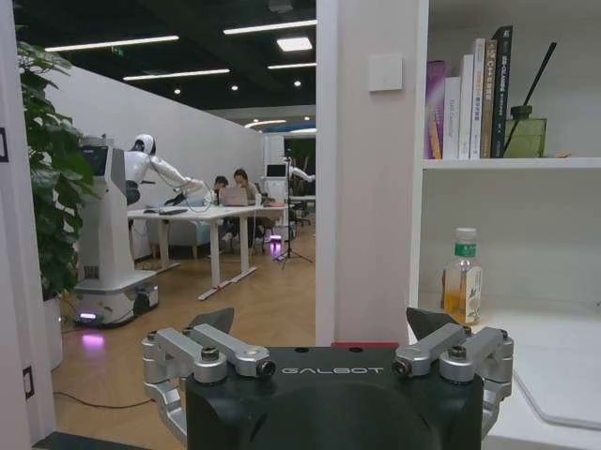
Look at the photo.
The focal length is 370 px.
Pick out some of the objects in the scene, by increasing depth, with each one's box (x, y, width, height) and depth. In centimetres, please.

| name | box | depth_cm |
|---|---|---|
| black book | [491, 25, 22, 133] | 72.3 |
| white book | [470, 38, 15, 121] | 73.3 |
| brown book | [480, 40, 17, 118] | 74.2 |
| white book | [458, 54, 16, 105] | 74.4 |
| clear bottle | [443, 228, 40, 97] | 75.3 |
| white desk | [420, 292, 181, 158] | 75.4 |
| white book | [442, 77, 19, 83] | 76.2 |
| purple book | [424, 61, 22, 98] | 76.7 |
| green glass bottle | [504, 105, 43, 53] | 79.1 |
| white light switch | [369, 53, 34, 39] | 96.4 |
| green potted plant | [18, 42, 76, 326] | 205.1 |
| white desk | [128, 205, 157, 95] | 337.3 |
| laptop | [219, 187, 30, 19] | 478.5 |
| black tripod | [273, 157, 41, 112] | 488.0 |

